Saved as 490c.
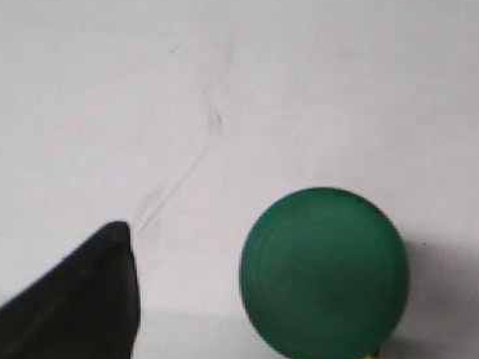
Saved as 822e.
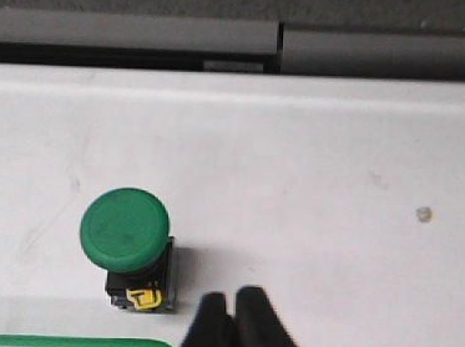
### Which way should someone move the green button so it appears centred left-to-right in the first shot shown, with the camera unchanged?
left

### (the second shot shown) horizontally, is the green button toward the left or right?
left

